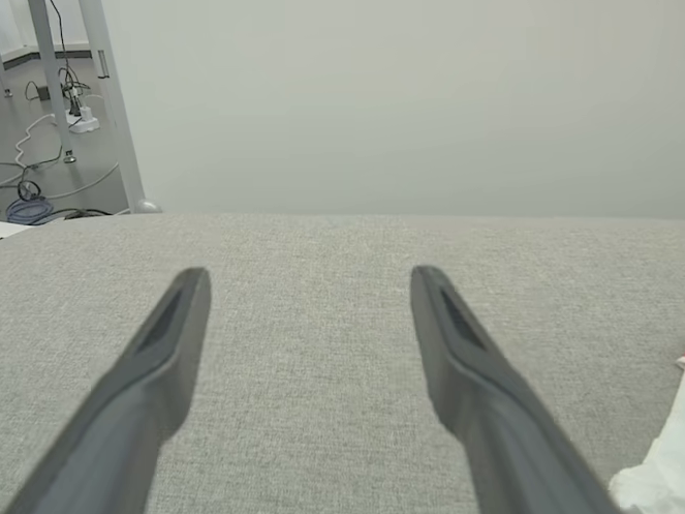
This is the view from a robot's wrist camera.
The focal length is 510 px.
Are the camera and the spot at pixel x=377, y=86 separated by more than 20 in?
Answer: Yes.
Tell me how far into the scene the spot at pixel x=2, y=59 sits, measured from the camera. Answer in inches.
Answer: 93.6
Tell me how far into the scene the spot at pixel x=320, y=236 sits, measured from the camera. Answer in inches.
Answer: 15.6
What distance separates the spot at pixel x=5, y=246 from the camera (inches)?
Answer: 16.3
